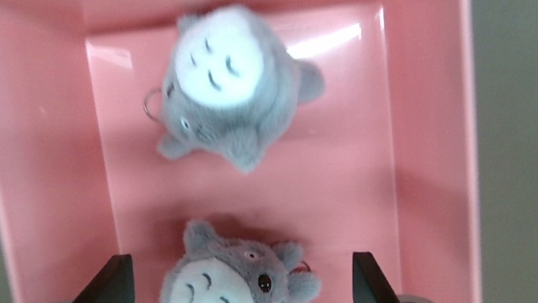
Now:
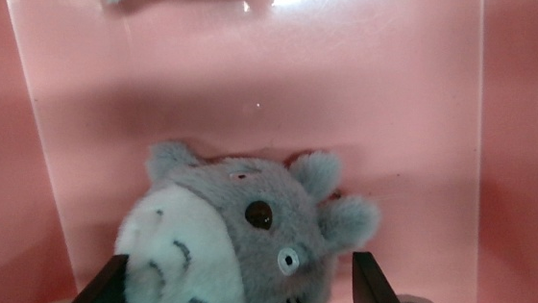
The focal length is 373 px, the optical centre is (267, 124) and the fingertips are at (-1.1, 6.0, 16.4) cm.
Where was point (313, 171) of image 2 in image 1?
[287, 254]
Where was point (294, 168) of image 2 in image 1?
[276, 249]
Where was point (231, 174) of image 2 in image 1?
[245, 253]
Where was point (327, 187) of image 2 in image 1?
[293, 264]
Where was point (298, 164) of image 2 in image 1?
[278, 248]
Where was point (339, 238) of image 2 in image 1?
[299, 297]
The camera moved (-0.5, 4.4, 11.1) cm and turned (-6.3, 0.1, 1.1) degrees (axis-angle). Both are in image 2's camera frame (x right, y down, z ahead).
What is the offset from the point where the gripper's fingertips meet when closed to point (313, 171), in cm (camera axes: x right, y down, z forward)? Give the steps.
In image 1: (287, 254)
Lens distortion: small
With the camera's turn undone = (287, 254) rotated by (6.3, -0.1, -1.1) degrees = (288, 209)
Parallax in y = 209 - 171 = 38 px
Pixels from centre = 209 - 124 = 85 px
Depth = (focal length * move down - pixels from centre * move ahead) / parallax = (373 * 4.4 - 85 * 11.1) / 38 = (1641.2 - 943.5) / 38 = 697.7 / 38 = 18.4 cm
Right of the camera = (x - centre x) * depth / focal length = (313 - 267) * 18.4 / 373 = 2.3 cm
Down from the camera = (y - centre y) * depth / focal length = (171 - 124) * 18.4 / 373 = 2.3 cm
Offset = (right, down, depth) - fingertips = (2.3, 2.3, 18.4) - (-1.1, 6.0, 16.4) = (3.4, -3.7, 2.0) cm
Is that point where the fingertips would close? no
